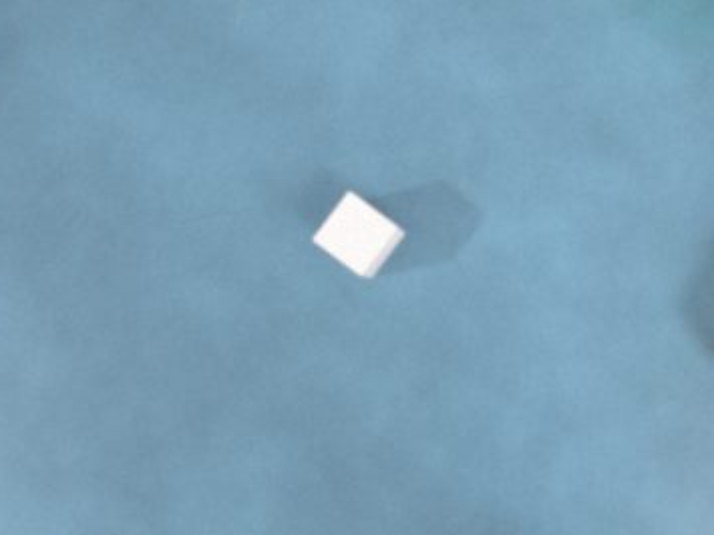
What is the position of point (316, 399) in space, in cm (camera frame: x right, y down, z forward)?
(-1.7, 6.2, 42.9)

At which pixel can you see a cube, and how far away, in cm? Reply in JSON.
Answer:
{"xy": [359, 236], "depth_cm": 40.2}

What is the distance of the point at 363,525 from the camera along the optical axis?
42.2 centimetres

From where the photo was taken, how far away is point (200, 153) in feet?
1.46

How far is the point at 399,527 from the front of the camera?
419 millimetres

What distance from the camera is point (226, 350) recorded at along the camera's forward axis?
17.25 inches

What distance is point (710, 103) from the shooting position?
40.2cm

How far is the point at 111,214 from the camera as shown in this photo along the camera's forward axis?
452 mm

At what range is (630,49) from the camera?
410 mm

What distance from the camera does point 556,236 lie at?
412mm
